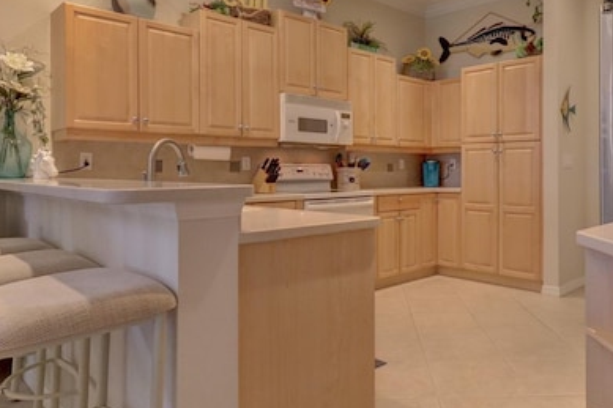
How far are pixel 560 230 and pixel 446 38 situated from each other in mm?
2593

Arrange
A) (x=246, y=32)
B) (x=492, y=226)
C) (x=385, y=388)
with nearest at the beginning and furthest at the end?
(x=385, y=388) < (x=246, y=32) < (x=492, y=226)

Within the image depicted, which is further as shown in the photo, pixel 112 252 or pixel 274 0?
pixel 274 0

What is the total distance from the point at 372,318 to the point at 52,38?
265 cm

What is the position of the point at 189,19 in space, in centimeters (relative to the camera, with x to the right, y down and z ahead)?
(-83, -135, 341)

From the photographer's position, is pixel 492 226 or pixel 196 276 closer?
pixel 196 276

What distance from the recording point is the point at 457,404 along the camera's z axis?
83.8 inches

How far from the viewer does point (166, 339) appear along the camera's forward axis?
1.34 meters

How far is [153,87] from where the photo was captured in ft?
10.4

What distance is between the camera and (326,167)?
167 inches

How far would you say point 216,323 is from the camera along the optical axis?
54.6 inches

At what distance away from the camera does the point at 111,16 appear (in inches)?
117

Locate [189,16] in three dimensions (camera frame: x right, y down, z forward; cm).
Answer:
(-83, -138, 341)

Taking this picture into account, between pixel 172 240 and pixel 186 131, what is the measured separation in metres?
2.11

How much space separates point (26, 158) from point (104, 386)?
1.82 meters

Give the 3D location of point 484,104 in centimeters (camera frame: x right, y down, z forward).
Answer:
(172, -95, 412)

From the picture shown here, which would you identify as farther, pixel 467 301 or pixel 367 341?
pixel 467 301

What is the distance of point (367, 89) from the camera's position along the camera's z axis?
4331 mm

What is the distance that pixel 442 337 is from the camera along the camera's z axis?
296 cm

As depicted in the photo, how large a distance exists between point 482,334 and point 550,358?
499 millimetres

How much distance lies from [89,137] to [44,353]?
1.34 metres

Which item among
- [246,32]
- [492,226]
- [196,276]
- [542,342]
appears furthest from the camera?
[492,226]

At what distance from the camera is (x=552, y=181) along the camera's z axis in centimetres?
366
